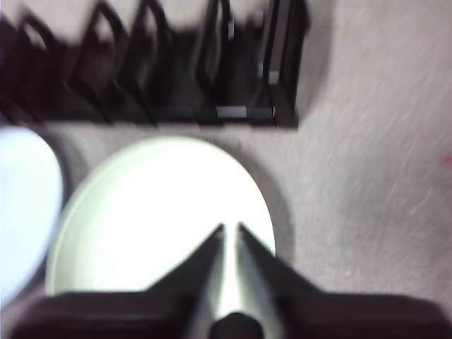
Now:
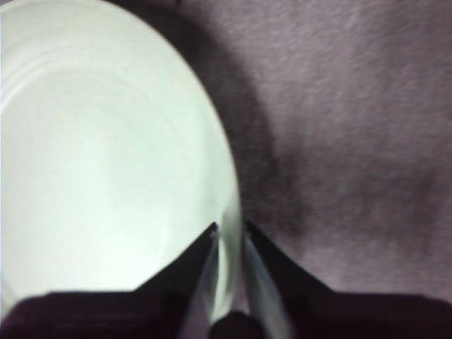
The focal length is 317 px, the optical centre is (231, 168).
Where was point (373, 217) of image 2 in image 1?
[347, 257]
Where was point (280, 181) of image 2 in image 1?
[295, 237]
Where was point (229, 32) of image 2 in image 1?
[266, 159]
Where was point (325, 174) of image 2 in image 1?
[320, 233]
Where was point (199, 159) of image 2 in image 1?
[249, 224]
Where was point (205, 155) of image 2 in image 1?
[252, 221]
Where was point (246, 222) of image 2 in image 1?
on the gripper
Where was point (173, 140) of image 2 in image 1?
[234, 214]
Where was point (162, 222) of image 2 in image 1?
hidden
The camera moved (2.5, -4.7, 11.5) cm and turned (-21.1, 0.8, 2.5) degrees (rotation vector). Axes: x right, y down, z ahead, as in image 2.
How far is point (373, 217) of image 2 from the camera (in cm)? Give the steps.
In image 1: (347, 257)
Lens distortion: small
Without the rotation = (347, 257) rotated by (21.1, -0.8, -2.5) degrees = (340, 133)
Disparity in y = 133 − 217 = -84 px
Pixels from centre = 133 − 168 = -35 px
Depth = (focal length × move down − pixels from centre × move ahead) / disparity = (317 × (-4.7) − (-35) × 11.5) / (-84) = (-1489.9 − (-402.5)) / (-84) = -1087.4 / (-84) = 12.9 cm
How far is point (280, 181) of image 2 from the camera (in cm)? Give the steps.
In image 1: (295, 237)
Lens distortion: small
Without the rotation = (295, 237) rotated by (21.1, -0.8, -2.5) degrees = (290, 116)
Disparity in y = 116 − 181 = -65 px
Pixels from centre = 116 − 168 = -52 px
Depth = (focal length × move down − pixels from centre × move ahead) / disparity = (317 × (-4.7) − (-52) × 11.5) / (-65) = (-1489.9 − (-598)) / (-65) = -891.9 / (-65) = 13.7 cm
